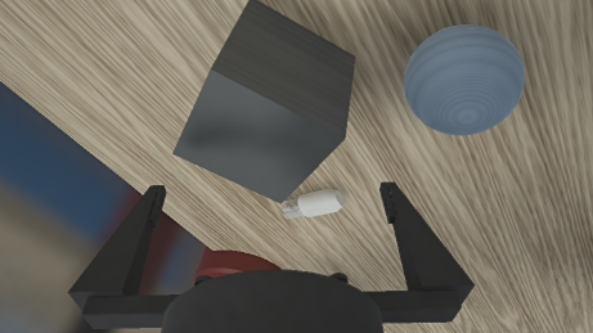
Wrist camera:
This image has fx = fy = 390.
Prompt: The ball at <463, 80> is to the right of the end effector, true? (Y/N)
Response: Y.

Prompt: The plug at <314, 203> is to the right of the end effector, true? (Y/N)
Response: Y.

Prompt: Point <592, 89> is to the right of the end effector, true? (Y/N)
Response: Y.

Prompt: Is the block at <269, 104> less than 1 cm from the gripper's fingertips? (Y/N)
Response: N.

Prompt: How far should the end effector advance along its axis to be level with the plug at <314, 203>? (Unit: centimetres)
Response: 5.7 cm.

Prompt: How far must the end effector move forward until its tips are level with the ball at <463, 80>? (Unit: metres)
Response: 0.012 m.

